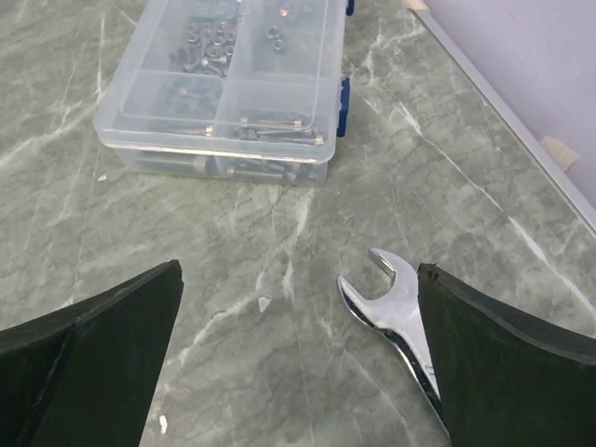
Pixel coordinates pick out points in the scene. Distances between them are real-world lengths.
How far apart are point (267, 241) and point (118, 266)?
3.35 inches

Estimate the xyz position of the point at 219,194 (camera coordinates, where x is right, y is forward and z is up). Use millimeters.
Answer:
(-49, 252, 18)

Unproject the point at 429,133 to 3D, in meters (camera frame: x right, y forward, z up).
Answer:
(0.091, 0.274, 0.062)

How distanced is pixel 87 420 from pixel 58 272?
0.165 metres

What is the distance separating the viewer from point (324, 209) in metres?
0.246

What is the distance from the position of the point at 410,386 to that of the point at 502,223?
11.5cm

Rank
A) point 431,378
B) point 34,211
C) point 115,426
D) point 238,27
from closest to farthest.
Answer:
point 115,426 < point 431,378 < point 34,211 < point 238,27

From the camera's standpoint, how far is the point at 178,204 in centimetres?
25.0

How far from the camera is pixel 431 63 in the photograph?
1.004ft

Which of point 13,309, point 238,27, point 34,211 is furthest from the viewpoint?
point 238,27

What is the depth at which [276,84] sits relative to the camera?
262 mm

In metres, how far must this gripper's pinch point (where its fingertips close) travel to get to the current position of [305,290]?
0.076

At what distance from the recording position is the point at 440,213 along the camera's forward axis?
0.801 ft

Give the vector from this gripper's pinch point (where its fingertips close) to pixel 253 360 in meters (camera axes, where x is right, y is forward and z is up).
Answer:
(-0.022, 0.056, -0.052)

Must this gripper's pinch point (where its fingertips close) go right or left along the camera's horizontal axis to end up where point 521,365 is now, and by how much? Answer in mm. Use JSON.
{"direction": "right", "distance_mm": 42}

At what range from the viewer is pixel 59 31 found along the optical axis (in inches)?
12.86

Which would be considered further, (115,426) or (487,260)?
(487,260)

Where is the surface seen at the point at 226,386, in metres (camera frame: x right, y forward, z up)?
(-0.035, 0.200, -0.080)

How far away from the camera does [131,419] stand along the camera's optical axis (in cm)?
11.2

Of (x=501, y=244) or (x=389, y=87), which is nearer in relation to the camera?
(x=501, y=244)

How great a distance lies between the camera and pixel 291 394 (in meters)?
0.198

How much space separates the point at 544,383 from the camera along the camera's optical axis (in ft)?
0.218

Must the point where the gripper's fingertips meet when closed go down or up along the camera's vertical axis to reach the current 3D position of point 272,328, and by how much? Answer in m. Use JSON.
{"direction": "down", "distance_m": 0.037}

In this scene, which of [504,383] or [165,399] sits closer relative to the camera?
[504,383]

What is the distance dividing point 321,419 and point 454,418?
0.320 feet

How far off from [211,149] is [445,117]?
0.164 metres

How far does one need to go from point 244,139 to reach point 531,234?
0.181 meters
